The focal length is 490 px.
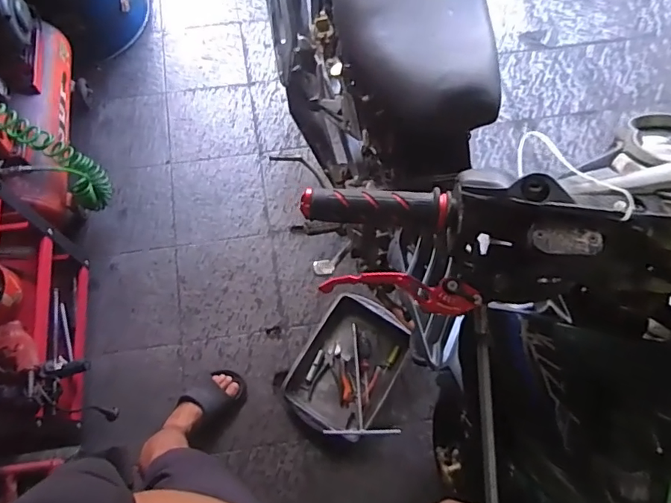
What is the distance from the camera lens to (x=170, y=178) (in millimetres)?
1494

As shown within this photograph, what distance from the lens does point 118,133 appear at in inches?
60.18

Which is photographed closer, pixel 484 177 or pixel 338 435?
pixel 484 177

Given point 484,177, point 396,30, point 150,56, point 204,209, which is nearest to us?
point 484,177

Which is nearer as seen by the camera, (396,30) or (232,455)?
(396,30)

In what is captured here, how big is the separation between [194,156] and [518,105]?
110.9 centimetres

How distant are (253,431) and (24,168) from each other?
2.909 feet

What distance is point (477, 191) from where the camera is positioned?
432mm

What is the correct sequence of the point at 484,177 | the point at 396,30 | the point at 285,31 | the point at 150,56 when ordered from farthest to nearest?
1. the point at 150,56
2. the point at 285,31
3. the point at 396,30
4. the point at 484,177

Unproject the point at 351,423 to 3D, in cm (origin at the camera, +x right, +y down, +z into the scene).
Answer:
(3.3, 44.5, 129.5)

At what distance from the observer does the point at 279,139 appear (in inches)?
62.76

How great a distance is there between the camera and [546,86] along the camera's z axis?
5.807ft

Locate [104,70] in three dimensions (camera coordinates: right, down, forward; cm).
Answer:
(-79.6, -62.0, 155.3)

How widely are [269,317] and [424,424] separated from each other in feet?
1.621

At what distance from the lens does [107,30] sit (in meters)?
1.512

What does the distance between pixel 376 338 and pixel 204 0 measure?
1.410m

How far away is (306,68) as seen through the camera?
47.43 inches

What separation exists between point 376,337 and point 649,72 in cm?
138.3

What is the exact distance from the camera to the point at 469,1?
2.929 ft

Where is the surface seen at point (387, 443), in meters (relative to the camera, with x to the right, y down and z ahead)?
(0.124, 0.493, 1.298)

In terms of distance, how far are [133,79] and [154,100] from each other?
126 millimetres

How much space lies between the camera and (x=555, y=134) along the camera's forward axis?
67.42 inches
